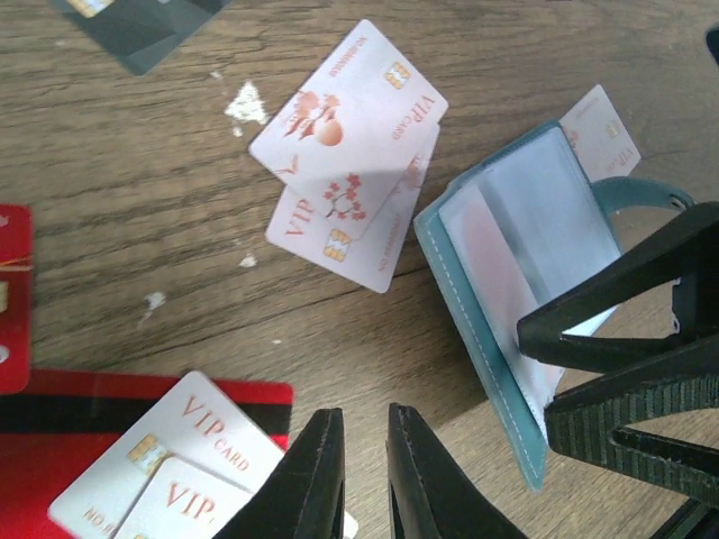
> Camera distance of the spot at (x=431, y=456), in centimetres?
The camera is 6.9 cm from the spot at (x=431, y=456).
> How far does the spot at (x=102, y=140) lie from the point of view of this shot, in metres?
Approximately 0.141 m.
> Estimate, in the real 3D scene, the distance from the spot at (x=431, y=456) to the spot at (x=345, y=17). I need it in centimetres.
Roughly 18.4 cm.
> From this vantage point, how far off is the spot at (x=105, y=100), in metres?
About 0.143 m.
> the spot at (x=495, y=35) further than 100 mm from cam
yep
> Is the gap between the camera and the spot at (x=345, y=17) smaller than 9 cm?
nope
